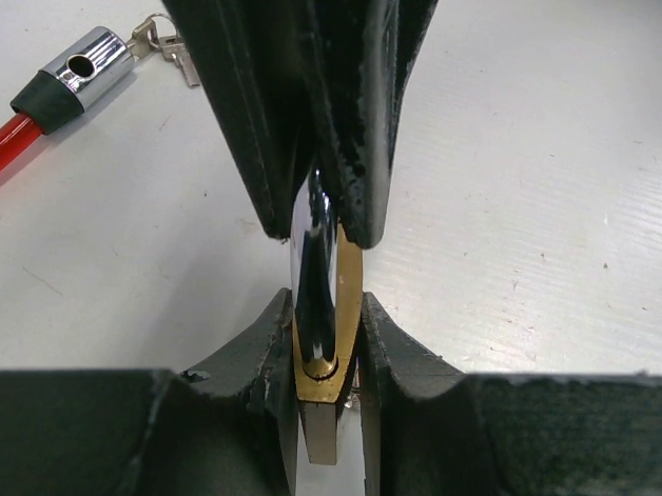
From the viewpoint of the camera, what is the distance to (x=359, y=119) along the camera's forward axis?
0.052 metres

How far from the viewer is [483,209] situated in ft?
0.655

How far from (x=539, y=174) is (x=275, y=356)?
0.181 m

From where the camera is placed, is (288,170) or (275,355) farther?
(275,355)

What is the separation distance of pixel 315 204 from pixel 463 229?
0.141 metres

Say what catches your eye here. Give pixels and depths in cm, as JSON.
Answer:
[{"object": "brass padlock", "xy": [349, 300], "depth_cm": 10.8}]

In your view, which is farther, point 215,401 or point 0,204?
point 0,204

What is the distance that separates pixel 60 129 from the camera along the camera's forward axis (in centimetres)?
21.1

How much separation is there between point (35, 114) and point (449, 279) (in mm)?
206

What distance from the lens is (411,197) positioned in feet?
0.659

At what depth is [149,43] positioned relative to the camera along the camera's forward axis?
0.762 ft

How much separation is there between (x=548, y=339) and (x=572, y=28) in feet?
0.680

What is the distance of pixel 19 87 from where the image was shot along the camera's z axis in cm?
22.2

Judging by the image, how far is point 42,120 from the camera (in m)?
0.194

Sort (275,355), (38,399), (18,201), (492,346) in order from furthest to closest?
(18,201) → (492,346) → (275,355) → (38,399)

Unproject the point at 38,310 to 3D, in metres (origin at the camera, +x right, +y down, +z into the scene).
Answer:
(-0.122, 0.026, 0.170)

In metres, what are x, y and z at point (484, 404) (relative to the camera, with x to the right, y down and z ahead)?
(0.012, 0.012, 0.032)

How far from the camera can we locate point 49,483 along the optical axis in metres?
0.029
